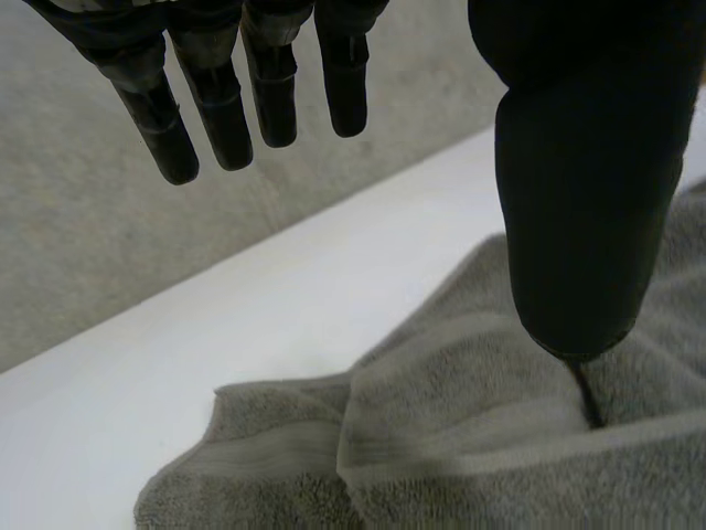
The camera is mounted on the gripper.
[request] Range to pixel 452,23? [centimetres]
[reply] approximately 80.2 centimetres
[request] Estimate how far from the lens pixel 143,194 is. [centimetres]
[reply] approximately 63.7 centimetres
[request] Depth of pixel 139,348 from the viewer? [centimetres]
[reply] approximately 57.3 centimetres
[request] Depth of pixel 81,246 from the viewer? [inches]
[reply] approximately 24.3 inches
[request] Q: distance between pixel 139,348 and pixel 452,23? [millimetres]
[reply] approximately 768 millimetres
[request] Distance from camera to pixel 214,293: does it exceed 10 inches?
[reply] yes
